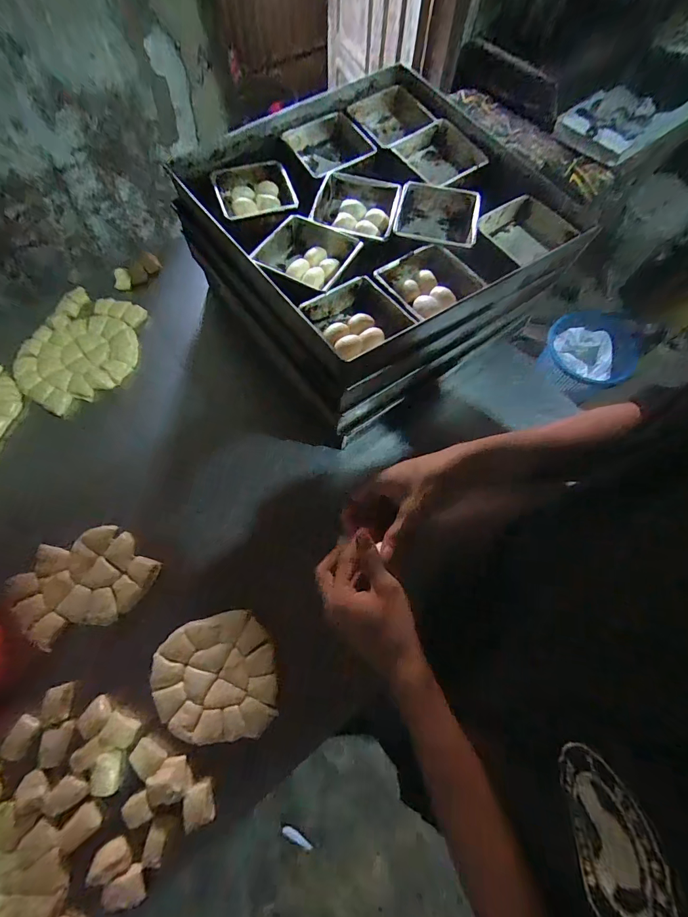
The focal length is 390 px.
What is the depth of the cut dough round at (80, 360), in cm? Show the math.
Edges: (128, 300), (37, 405)
Physical size ≈ 24.0 cm
Apparent size = √((128 - 37)² + (405 - 300)²) = 139 px
Depth = focal length · physical size / apparent size = 390 · 24.0 / 139 = 67.3 cm
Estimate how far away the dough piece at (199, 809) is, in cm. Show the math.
Edges: (208, 777), (186, 834)
Physical size ≈ 7.0 cm
Apparent size = √((208 - 186)² + (834 - 777)²) = 61 px
Depth = focal length · physical size / apparent size = 390 · 7.0 / 61 = 44.8 cm
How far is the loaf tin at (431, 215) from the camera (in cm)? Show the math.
Edges: (398, 208), (477, 221)
Physical size ≈ 12.3 cm
Apparent size = √((477 - 398)² + (221 - 208)²) = 80 px
Depth = focal length · physical size / apparent size = 390 · 12.3 / 80 = 60.0 cm
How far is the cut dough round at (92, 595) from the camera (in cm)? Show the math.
Edges: (16, 624), (159, 562)
Physical size ≈ 21.4 cm
Apparent size = √((159 - 16)² + (624 - 562)²) = 156 px
Depth = focal length · physical size / apparent size = 390 · 21.4 / 156 = 53.5 cm
